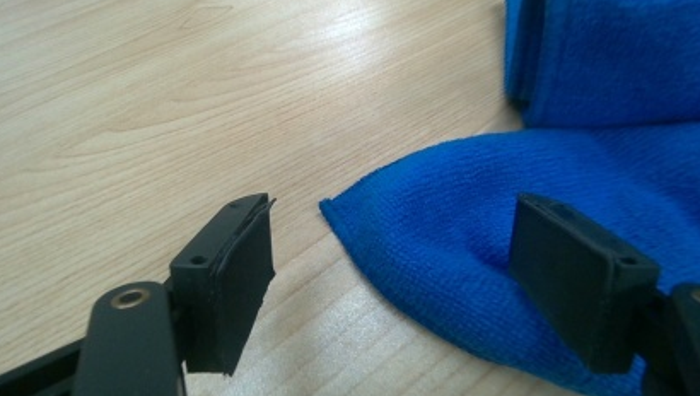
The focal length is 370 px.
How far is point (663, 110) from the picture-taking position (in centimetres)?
13.4

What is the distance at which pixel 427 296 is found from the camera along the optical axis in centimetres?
11.2

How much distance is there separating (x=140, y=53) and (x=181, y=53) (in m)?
0.022

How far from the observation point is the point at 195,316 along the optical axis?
0.067m

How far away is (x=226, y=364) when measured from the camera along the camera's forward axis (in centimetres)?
7.0

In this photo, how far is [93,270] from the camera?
0.429 ft

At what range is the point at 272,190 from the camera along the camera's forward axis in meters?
0.144

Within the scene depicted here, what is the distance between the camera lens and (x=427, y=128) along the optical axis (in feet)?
0.512

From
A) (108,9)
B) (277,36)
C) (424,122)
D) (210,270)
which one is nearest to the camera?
(210,270)

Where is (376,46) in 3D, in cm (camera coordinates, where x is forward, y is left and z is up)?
(18.5, -1.3, 7.6)

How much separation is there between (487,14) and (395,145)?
103 mm

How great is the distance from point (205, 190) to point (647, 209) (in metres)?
0.150

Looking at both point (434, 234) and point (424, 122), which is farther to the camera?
point (424, 122)

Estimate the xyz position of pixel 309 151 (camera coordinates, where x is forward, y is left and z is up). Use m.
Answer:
(0.153, 0.016, 0.019)

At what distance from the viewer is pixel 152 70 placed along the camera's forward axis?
18.5cm

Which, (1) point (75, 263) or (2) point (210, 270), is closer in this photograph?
(2) point (210, 270)

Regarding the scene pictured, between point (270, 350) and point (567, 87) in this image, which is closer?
point (270, 350)

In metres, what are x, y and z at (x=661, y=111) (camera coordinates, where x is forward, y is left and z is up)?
(0.134, -0.115, 0.032)

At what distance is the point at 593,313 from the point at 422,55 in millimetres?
144

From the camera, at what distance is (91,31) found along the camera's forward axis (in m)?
0.205

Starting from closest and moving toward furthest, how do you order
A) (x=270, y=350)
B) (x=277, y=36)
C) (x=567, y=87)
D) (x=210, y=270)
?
(x=210, y=270) < (x=270, y=350) < (x=567, y=87) < (x=277, y=36)

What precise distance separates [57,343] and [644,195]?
0.191 meters

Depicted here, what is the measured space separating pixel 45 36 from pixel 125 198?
13.5cm
